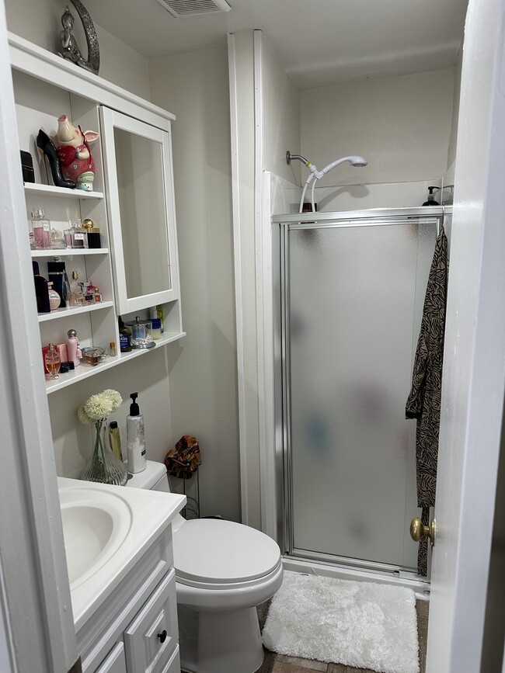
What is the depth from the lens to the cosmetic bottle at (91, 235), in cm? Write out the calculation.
Edges: (88, 218), (96, 248)
Real size across the view ≈ 10.5 cm
Size in pixels = √((96 − 88)² + (248 − 218)²) = 31 px
Focal length ≈ 490 px
Distance from the camera = focal length × real size ÷ size in pixels = 490 × 10.5 ÷ 31 = 166.0 cm
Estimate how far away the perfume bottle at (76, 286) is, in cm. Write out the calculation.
Edges: (76, 271), (77, 305)
Real size across the view ≈ 11.1 cm
Size in pixels = √((77 − 76)² + (305 − 271)²) = 34 px
Distance from the camera = focal length × real size ÷ size in pixels = 490 × 11.1 ÷ 34 = 160.0 cm
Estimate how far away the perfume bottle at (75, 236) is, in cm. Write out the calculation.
Edges: (77, 220), (77, 249)
Real size across the view ≈ 9.0 cm
Size in pixels = 249 − 220 = 29 px
Distance from the camera = focal length × real size ÷ size in pixels = 490 × 9.0 ÷ 29 = 152.1 cm
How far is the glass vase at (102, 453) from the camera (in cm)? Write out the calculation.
Edges: (102, 420), (102, 483)
Real size across the view ≈ 22.6 cm
Size in pixels = 483 − 420 = 63 px
Distance from the camera = focal length × real size ÷ size in pixels = 490 × 22.6 ÷ 63 = 175.8 cm
